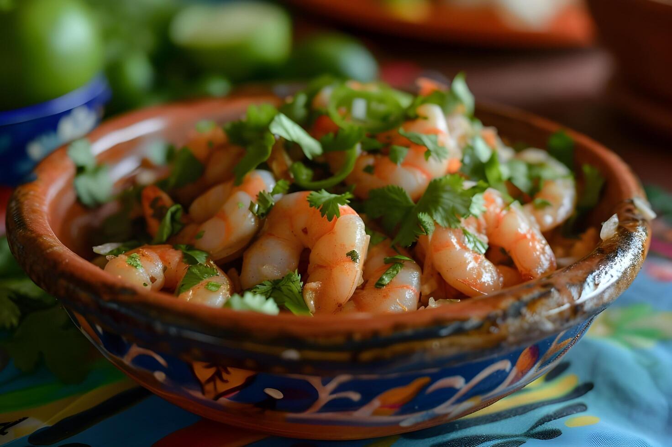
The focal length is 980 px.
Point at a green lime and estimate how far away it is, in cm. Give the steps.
Pixel: (333, 58)
Edges: (291, 55), (377, 63)
Size in pixels = √((377 − 291)² + (63 − 55)²) = 86 px
Actual size ≈ 4.3 cm
Distance from the camera = focal length × actual size ÷ size in pixels = 980 × 4.3 ÷ 86 = 49.0 cm
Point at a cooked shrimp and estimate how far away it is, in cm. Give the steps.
Pixel: (168, 274)
Edges: (113, 257), (230, 293)
Size in pixels = √((230 − 113)² + (293 − 257)²) = 122 px
Actual size ≈ 3.3 cm
Distance from the camera = focal length × actual size ÷ size in pixels = 980 × 3.3 ÷ 122 = 26.5 cm
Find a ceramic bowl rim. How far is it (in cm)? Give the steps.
Pixel: (200, 317)
Edges: (12, 251), (637, 270)
Size in pixels = √((637 − 12)² + (270 − 251)²) = 625 px
Actual size ≈ 15.2 cm
Distance from the camera = focal length × actual size ÷ size in pixels = 980 × 15.2 ÷ 625 = 23.8 cm
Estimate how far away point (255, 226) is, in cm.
27.7
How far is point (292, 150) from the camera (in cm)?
30.0
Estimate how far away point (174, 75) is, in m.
0.514
